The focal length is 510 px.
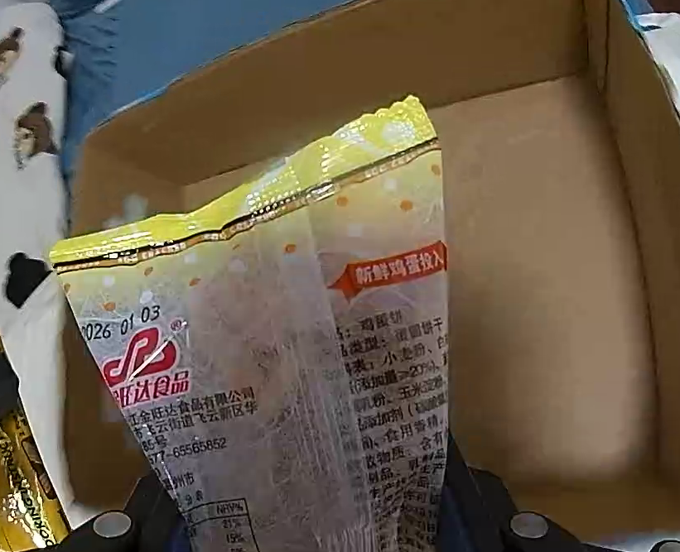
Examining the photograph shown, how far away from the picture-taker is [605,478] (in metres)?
0.230

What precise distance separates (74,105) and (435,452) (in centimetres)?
134.7

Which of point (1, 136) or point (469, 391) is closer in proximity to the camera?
point (469, 391)

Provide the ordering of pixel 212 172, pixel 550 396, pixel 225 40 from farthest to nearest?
pixel 225 40 → pixel 212 172 → pixel 550 396

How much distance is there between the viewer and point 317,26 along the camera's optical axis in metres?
0.264

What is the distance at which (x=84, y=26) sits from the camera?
1179 millimetres

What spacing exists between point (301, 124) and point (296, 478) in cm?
29.5

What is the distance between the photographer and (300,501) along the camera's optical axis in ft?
0.295

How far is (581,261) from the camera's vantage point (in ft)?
0.862

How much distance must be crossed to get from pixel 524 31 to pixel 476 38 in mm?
29

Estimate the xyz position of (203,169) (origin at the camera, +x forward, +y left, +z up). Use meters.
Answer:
(0.395, 0.109, 0.086)

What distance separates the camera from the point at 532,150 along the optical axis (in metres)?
0.289

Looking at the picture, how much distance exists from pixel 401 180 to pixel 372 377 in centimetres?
3.2

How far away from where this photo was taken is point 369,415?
86 millimetres

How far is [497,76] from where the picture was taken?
0.296 m

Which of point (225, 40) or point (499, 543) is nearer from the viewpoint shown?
point (499, 543)

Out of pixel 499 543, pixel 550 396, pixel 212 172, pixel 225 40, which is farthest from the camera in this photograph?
pixel 225 40

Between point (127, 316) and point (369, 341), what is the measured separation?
0.132ft

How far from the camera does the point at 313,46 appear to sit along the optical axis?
278mm

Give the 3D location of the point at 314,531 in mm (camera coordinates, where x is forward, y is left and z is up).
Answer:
(92, 5, -50)

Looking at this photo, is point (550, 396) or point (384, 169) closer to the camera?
point (384, 169)

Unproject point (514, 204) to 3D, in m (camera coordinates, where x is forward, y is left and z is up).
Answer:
(0.286, -0.102, 0.042)

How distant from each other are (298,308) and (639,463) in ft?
0.781
